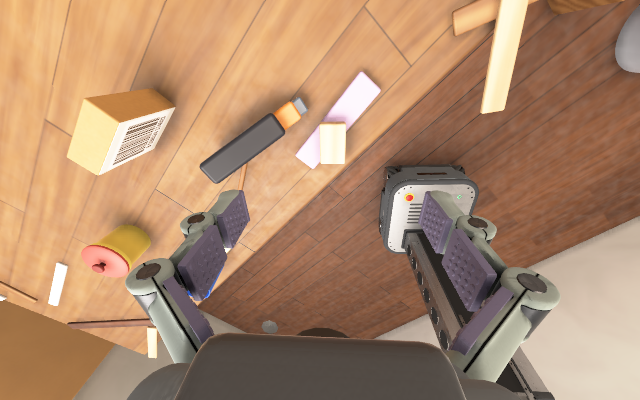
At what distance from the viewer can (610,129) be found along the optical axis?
1.115 metres

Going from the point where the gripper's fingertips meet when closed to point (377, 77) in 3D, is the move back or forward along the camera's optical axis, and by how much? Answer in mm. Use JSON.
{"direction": "forward", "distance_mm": 264}

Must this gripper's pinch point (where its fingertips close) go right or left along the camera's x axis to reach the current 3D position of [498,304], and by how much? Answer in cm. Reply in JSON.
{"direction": "right", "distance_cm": 4.7}

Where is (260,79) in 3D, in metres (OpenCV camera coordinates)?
(-0.109, -0.220, 0.416)

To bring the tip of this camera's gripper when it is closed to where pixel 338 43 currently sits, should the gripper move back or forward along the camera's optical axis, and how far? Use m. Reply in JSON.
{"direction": "forward", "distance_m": 0.241}

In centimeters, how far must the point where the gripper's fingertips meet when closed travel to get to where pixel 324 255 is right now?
158.1

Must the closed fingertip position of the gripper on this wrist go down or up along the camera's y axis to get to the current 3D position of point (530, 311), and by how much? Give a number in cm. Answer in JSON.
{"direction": "down", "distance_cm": 3.2}

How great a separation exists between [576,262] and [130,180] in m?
2.294

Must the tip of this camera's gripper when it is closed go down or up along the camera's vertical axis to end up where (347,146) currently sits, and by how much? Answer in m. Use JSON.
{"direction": "up", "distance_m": 0.114}

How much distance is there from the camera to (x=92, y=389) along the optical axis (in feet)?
4.651

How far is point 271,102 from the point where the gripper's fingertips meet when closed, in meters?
0.365

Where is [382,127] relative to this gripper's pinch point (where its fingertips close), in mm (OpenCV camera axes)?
(115, -146, 308)

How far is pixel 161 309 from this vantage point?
77 mm

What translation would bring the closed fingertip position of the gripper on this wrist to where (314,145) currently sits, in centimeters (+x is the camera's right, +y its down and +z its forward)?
(-1.9, -11.4, 32.2)

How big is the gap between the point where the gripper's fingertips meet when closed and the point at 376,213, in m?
1.360

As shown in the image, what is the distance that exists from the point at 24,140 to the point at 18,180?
0.445ft

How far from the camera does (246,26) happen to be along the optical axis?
0.376m

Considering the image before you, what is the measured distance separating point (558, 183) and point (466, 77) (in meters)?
0.848

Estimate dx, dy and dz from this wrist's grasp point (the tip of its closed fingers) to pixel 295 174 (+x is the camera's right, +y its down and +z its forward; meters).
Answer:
(-0.062, -0.061, 0.372)

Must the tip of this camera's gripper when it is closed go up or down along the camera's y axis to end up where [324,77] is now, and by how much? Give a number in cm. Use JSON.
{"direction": "up", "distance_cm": 22.3}
